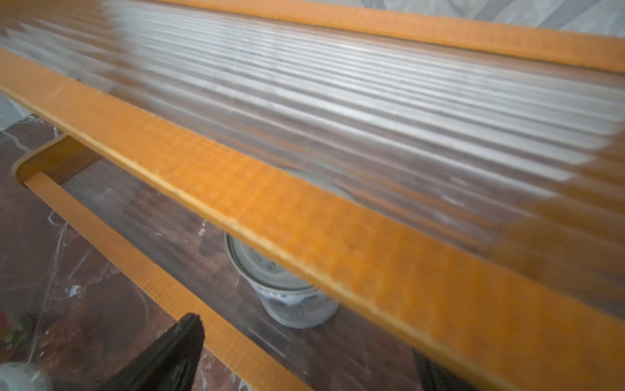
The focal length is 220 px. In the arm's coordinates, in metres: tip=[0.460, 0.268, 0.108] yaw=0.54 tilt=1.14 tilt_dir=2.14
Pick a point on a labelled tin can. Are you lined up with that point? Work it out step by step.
Labelled tin can: at (290, 294)
Where the gripper would land if it went straight down: (306, 322)
Error right in the image ≈ -0.009 m
Error up in the image ≈ 0.011 m
Image right, in the arm's axes = (cos(yaw), sin(yaw)) = (cos(0.54), sin(0.54)) = (0.858, 0.514)
Image up, in the arm's axes = (-sin(yaw), cos(yaw)) = (-0.514, 0.858)
Move = error right * image right + error up * image up = -0.009 * (0.858, 0.514) + 0.011 * (-0.514, 0.858) = (-0.013, 0.005) m
New position = tip + move = (0.460, 0.268) + (-0.013, 0.005) = (0.447, 0.273) m
Length of the move = sqrt((-0.013)^2 + 0.005^2) = 0.014 m
Lined up (within 0.02 m)? 0.014 < 0.02, so yes
